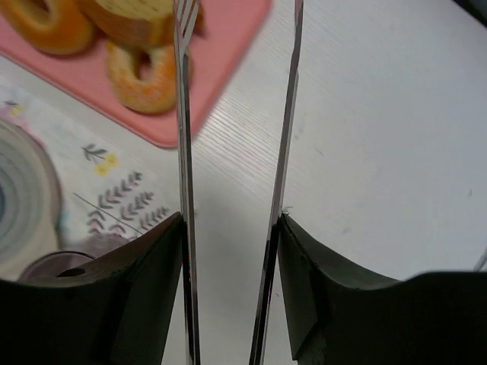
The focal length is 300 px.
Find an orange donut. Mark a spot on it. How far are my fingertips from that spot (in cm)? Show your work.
Where the fingertips would meet: at (231, 220), depth ≈ 14.9 cm
Orange donut: at (151, 95), depth ≈ 29.1 cm
Forward = object depth - fingertip depth = 29.1 - 14.9 = 14.2 cm
Right of the fingertips ≈ -8.5 cm
Down from the fingertips ≈ -10.6 cm
Total distance = √(forward² + right² + down²) = √(14.2² + (-8.5)² + (-10.6)²) = 19.7 cm
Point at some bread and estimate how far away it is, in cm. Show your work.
Pixel: (142, 23)
Edge pixels: (95, 23), (173, 23)
Size in the image = 173 - 95 = 78 px
True size ≈ 6.8 cm
Distance = focal length × true size / size in the image = 300 × 6.8 / 78 = 26.2 cm
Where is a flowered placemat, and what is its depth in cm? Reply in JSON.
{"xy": [112, 194], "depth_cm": 32.5}
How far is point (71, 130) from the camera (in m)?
0.318
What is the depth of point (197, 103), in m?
0.324
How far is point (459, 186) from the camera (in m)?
0.358
